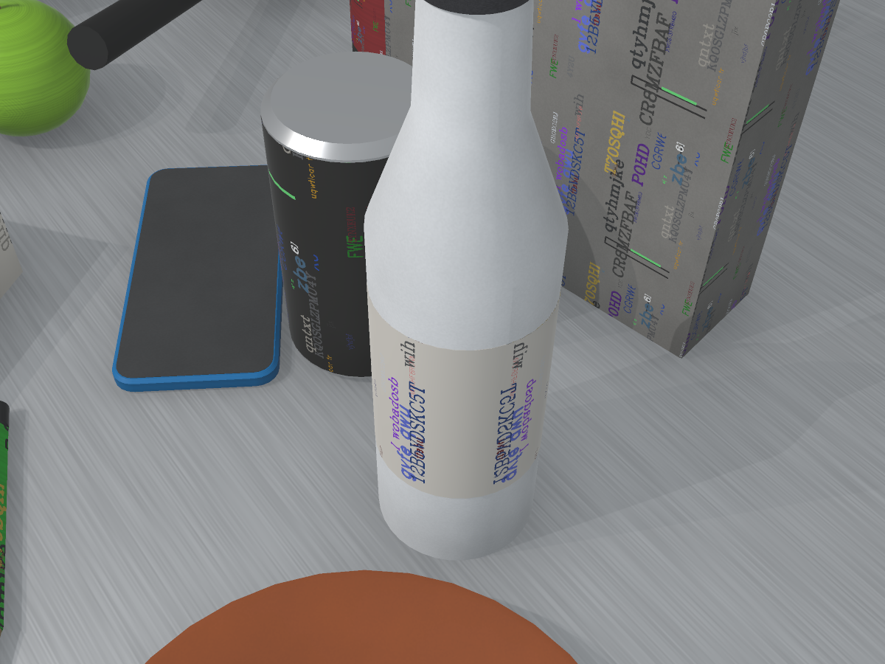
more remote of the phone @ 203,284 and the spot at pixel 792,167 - the spot at pixel 792,167
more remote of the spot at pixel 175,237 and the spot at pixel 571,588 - the spot at pixel 175,237
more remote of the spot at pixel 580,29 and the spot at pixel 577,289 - the spot at pixel 577,289
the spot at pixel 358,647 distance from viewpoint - 355 millimeters
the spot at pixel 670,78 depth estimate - 382 millimeters
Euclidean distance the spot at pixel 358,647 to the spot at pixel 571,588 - 82 millimeters
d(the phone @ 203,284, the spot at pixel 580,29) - 201 millimeters
